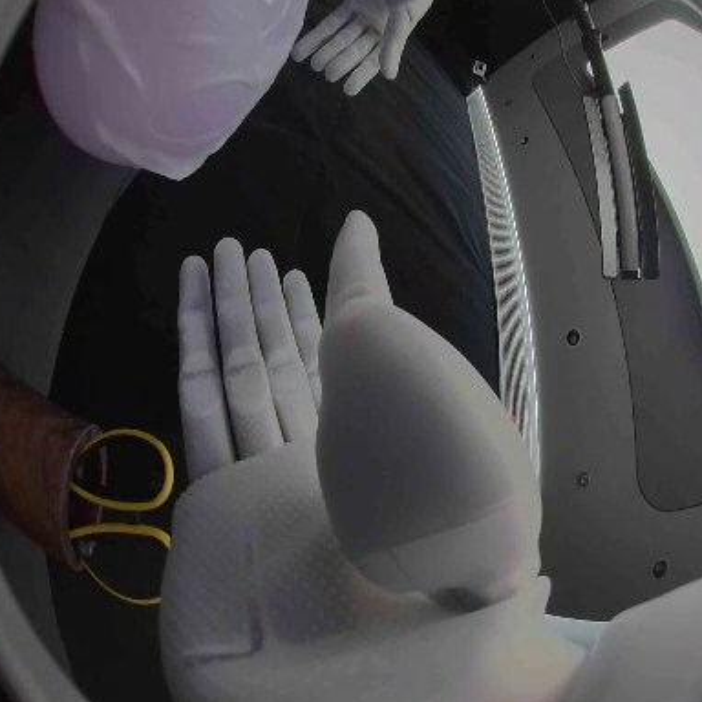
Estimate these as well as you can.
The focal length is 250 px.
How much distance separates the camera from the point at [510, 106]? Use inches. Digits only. 57.7
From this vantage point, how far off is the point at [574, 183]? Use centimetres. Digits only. 99.0
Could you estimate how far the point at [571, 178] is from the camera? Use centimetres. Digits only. 101.0
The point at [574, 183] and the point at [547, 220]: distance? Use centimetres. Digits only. 28.6
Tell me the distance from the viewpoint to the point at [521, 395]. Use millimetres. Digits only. 1139
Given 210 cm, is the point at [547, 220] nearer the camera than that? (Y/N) Y
